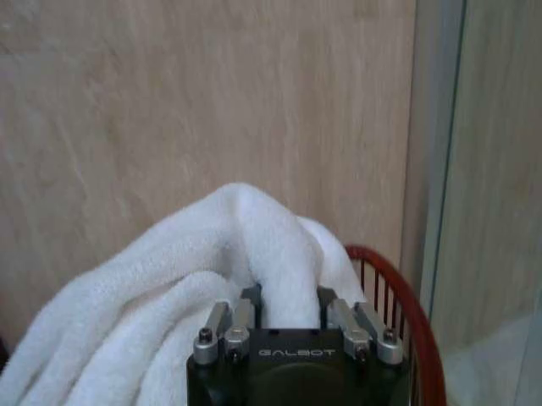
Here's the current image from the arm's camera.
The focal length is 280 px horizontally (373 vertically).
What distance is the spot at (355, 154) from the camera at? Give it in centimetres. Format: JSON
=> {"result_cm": 36.8}
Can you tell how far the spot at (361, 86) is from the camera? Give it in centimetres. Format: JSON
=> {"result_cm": 34.6}
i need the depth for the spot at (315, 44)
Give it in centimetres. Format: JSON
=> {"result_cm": 31.7}
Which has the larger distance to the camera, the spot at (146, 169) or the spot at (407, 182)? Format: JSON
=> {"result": "spot at (407, 182)"}
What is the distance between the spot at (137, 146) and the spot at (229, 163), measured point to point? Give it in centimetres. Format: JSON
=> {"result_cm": 9.9}
